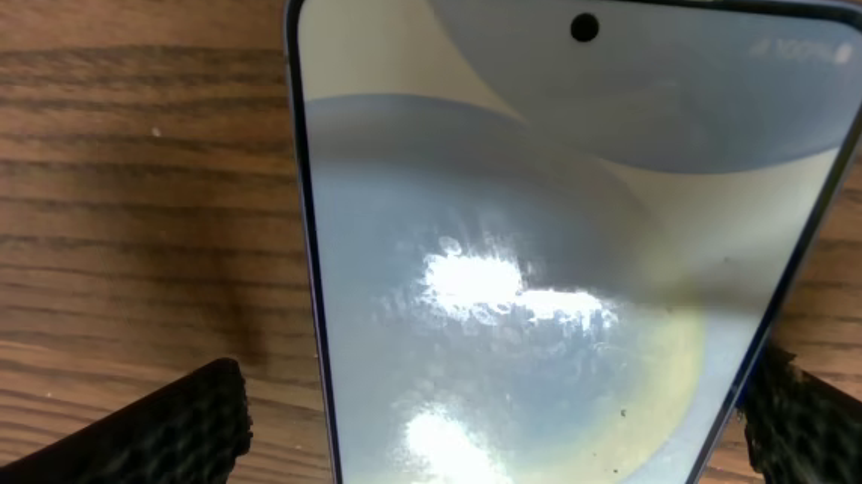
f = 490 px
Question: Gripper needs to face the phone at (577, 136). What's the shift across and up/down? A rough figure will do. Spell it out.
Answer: right: one centimetre; up: five centimetres

